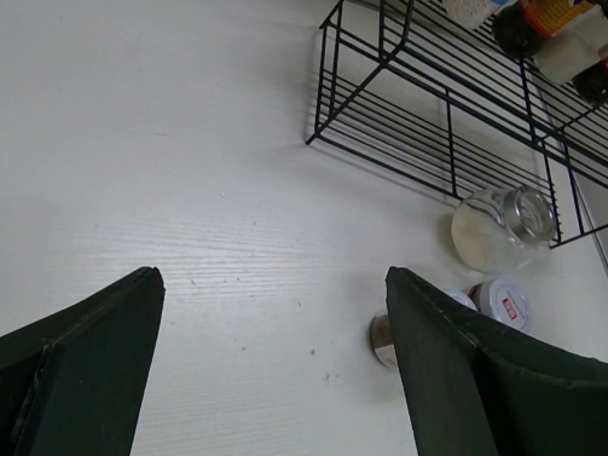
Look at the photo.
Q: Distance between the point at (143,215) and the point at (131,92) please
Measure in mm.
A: Approx. 127 mm
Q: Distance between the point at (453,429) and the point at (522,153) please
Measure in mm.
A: Approx. 769 mm
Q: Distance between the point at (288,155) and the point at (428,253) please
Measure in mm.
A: Approx. 207 mm
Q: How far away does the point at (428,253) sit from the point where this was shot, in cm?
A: Approx. 57.3 cm
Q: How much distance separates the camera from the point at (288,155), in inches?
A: Approx. 20.4 in
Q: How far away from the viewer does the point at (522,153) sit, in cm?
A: Approx. 76.9 cm
